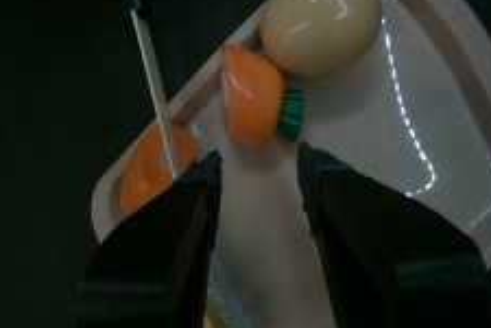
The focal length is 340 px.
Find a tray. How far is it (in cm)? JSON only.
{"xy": [433, 114], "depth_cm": 17.2}
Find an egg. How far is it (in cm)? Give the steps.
Location: (326, 14)
Edge pixels: (262, 16), (380, 16)
Apparent span = 380 - 262 = 118 px
Physical span ≈ 5.4 cm
Depth = focal length × physical span / apparent span = 340 × 5.4 / 118 = 15.6 cm
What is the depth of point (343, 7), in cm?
15.0
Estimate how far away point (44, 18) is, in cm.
22.6
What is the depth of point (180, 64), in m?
0.204
